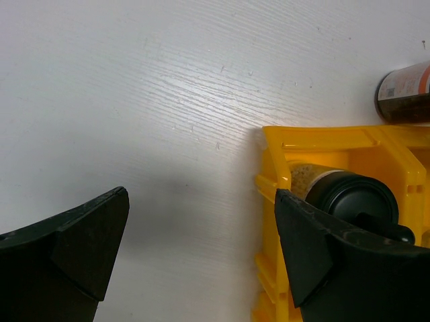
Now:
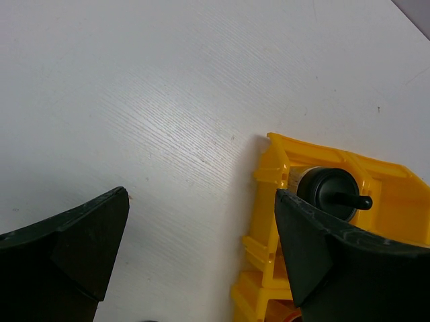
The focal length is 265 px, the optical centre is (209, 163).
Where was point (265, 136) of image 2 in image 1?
[261, 130]
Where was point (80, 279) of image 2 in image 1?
on the gripper
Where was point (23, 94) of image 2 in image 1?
out of view
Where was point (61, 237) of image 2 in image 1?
on the gripper
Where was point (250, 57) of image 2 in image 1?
[219, 27]
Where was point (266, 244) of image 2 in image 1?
[275, 281]
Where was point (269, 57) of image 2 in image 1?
[247, 18]
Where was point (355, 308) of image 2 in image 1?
on the gripper
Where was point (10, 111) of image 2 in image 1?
out of view
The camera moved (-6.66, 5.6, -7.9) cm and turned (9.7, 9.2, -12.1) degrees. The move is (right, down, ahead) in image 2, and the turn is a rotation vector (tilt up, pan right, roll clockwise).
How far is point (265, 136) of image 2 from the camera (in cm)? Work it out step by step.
Same point in image 1: (261, 130)
Lens distortion: small
With the camera's turn undone = (261, 130) rotated by (-9.7, -9.2, 12.1) degrees = (219, 182)
Parallax in x = 219 − 265 = -46 px
Pixels from centre = 219 − 209 = 10 px
Depth = (focal length × move right − pixels from centre × move ahead) / parallax = (265 × (-6.66) − 10 × (-7.9)) / (-46) = (-1764.9 − (-79)) / (-46) = -1685.9 / (-46) = 36.6 cm
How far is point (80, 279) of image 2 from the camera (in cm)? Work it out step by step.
Same point in image 1: it moves with the camera, so can't triangulate
Depth ≈ 9.6 cm
